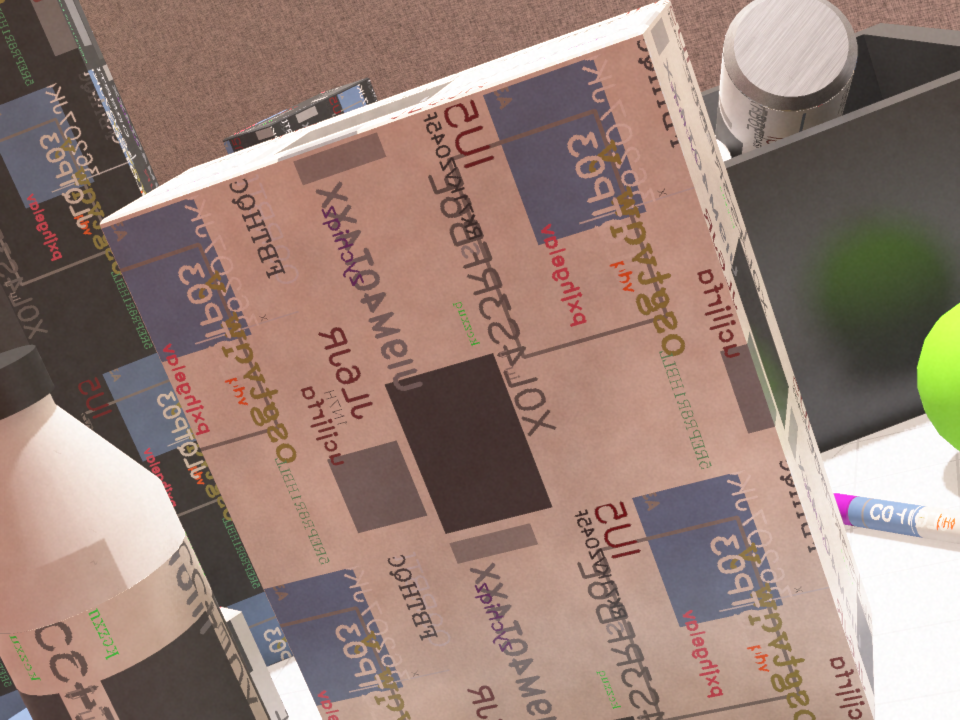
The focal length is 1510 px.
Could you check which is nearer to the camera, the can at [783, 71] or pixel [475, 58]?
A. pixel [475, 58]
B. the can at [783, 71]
B.
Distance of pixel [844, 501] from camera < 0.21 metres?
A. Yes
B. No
B.
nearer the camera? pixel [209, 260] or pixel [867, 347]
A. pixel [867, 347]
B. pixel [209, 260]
B.
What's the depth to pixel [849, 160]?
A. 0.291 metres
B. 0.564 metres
B.
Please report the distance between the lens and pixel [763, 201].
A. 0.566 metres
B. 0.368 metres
A.
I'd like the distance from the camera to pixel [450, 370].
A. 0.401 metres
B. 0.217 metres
A.
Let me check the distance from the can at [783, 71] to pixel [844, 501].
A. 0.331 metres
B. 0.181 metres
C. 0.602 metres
B.
